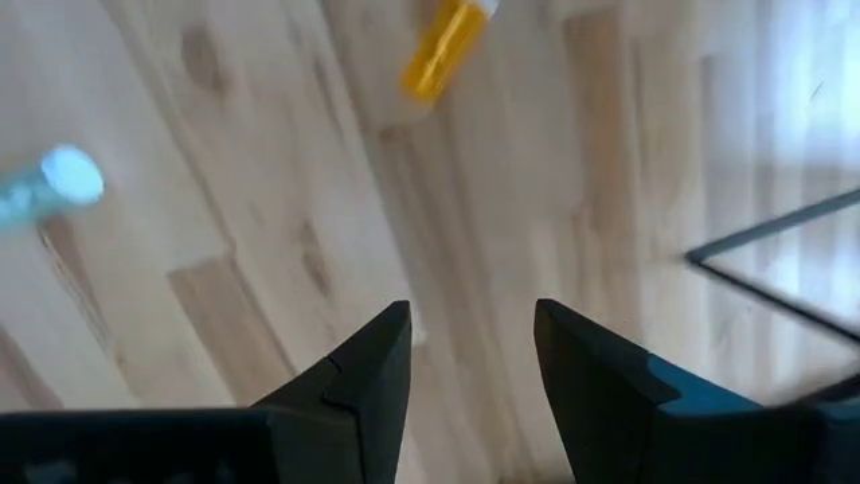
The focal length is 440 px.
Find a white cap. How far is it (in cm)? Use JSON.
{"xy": [70, 170], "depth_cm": 21.7}
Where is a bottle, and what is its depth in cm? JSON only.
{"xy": [449, 39], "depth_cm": 23.8}
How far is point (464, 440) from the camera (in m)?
0.335
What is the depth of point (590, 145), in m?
0.283
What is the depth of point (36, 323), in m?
0.241
